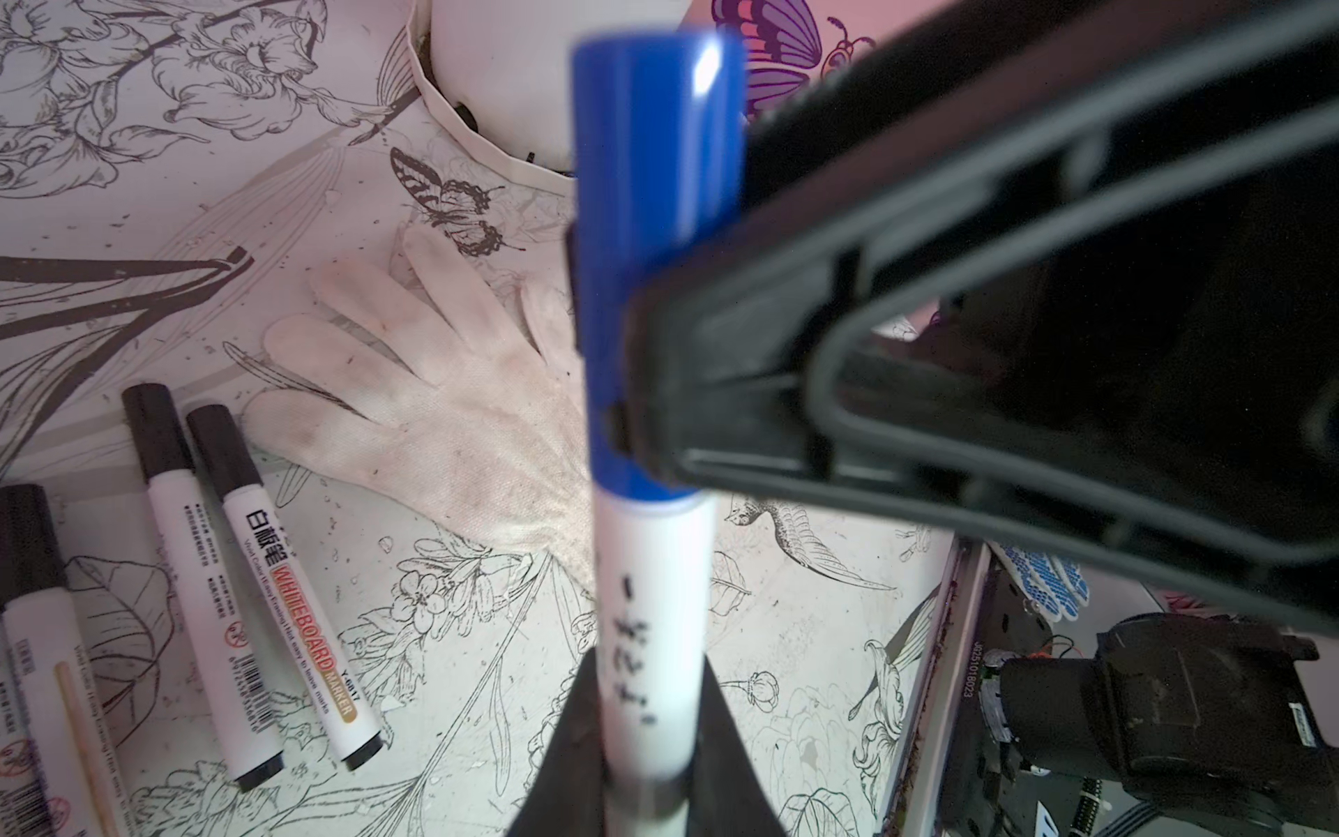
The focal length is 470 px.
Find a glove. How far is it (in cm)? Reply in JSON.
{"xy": [462, 437], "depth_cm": 23.1}
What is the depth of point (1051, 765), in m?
0.293
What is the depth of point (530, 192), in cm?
30.9
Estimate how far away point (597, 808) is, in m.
0.056
